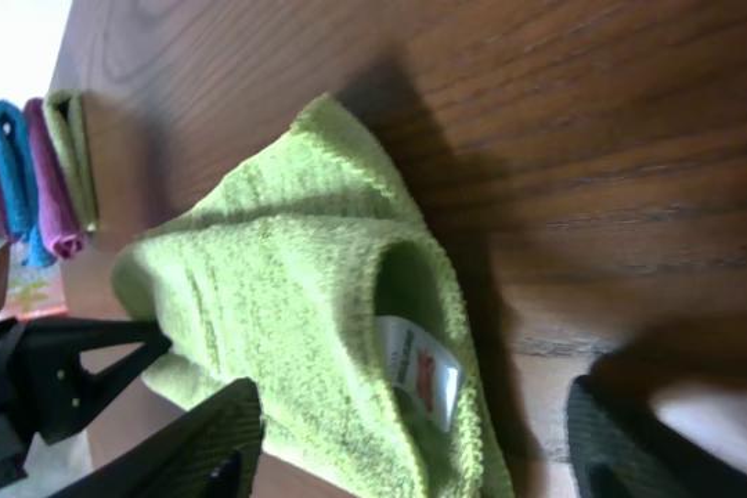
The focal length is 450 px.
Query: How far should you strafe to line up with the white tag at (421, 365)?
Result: About 3 millimeters to the right, I think.
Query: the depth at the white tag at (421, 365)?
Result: Its depth is about 108 millimeters.
